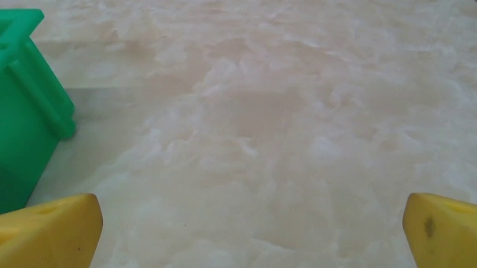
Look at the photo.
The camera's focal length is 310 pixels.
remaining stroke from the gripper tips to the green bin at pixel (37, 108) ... 0.090 m
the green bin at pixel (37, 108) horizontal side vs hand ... left
